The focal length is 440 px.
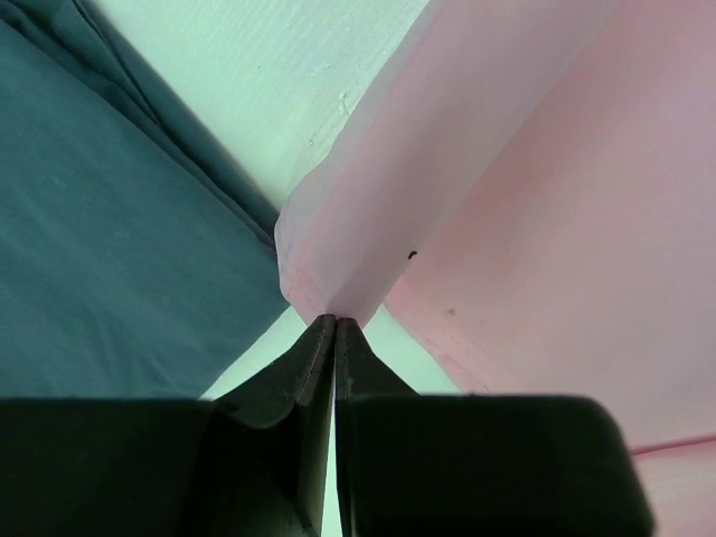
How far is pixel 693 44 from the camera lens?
15.0 cm

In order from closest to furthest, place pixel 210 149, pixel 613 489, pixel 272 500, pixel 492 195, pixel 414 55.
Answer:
1. pixel 613 489
2. pixel 272 500
3. pixel 414 55
4. pixel 492 195
5. pixel 210 149

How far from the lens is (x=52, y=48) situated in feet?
0.66

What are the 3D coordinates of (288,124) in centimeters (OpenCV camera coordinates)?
(-3.0, -7.0, 20.3)

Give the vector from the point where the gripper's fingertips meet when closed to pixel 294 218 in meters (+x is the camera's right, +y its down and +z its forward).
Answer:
(-0.022, -0.044, 0.058)

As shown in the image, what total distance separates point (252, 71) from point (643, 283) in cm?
19.9

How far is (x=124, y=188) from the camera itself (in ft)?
0.68

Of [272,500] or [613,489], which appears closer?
[613,489]

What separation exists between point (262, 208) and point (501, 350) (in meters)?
0.14

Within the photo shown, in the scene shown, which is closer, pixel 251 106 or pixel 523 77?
pixel 523 77

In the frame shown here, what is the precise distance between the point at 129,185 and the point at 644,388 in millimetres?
267

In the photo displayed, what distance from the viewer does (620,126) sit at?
0.546 ft

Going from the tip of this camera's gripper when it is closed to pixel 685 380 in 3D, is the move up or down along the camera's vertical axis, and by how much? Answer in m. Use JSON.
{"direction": "down", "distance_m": 0.033}

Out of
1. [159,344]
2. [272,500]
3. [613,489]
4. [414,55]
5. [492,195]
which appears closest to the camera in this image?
[613,489]

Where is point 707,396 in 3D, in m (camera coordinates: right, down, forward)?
(0.167, 0.057, 0.204)

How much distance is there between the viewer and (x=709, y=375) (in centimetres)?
19.9

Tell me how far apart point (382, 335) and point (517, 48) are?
0.15m

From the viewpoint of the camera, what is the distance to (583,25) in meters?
0.16

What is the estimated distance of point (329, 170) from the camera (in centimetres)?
19.8

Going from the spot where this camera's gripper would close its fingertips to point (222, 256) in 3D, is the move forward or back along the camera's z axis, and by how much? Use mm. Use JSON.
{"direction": "forward", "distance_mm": 58}

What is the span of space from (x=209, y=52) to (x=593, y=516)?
22.3 cm

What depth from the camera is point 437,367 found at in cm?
23.9

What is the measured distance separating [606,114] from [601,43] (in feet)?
0.08

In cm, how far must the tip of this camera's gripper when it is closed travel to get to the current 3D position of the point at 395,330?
9.2

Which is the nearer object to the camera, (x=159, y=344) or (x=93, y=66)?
(x=93, y=66)

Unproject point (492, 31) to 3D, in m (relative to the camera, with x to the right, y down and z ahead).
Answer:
(0.051, -0.090, 0.159)

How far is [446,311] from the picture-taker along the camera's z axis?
0.22 meters
